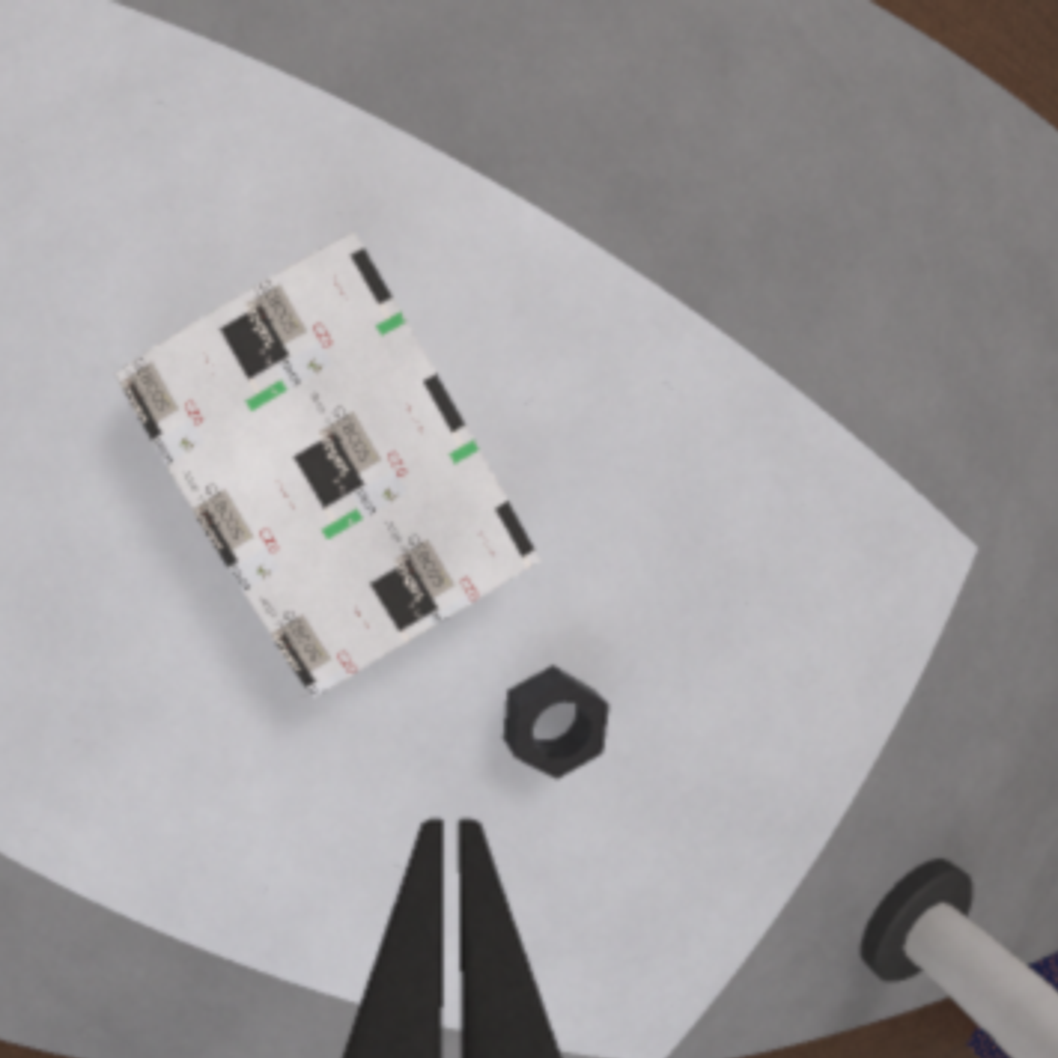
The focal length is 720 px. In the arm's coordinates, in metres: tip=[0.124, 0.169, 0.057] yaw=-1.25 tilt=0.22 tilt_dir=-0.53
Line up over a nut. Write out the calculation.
Nut: at (567, 743)
Where the gripper would land: (397, 659)
Offset right in the picture ~ 0.069 m
Offset up in the picture ~ -0.039 m
Picture right, in the arm's axes = (cos(yaw), sin(yaw)) = (cos(-1.25), sin(-1.25)) = (0.315, -0.949)
Picture up, in the arm's axes = (-sin(yaw), cos(yaw)) = (0.949, 0.315)
Move = offset right * picture right + offset up * picture up = 0.069 * (0.315, -0.949) + (-0.039) * (0.949, 0.315) = (-0.015, -0.078) m
Goal = tip + move = (0.124, 0.169) + (-0.015, -0.078) = (0.109, 0.091) m
Distance to move = sqrt((-0.015)**2 + (-0.078)**2) = 0.079 m
Lined up before the move (within 0.02 m)? 0.079 >= 0.02, so no
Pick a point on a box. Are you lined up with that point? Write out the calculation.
Box: at (329, 463)
Where the gripper would land: (397, 659)
Offset right in the picture ~ -0.025 m
Offset up in the picture ~ 0.079 m
Picture right, in the arm's axes = (cos(yaw), sin(yaw)) = (cos(-1.25), sin(-1.25)) = (0.315, -0.949)
Picture up, in the arm's axes = (-sin(yaw), cos(yaw)) = (0.949, 0.315)
Move = offset right * picture right + offset up * picture up = -0.025 * (0.315, -0.949) + 0.079 * (0.949, 0.315) = (0.067, 0.049) m
Goal = tip + move = (0.124, 0.169) + (0.067, 0.049) = (0.191, 0.218) m
Distance to move = sqrt(0.067**2 + 0.049**2) = 0.083 m
Lined up (within 0.02 m)? 0.083 >= 0.02, so no
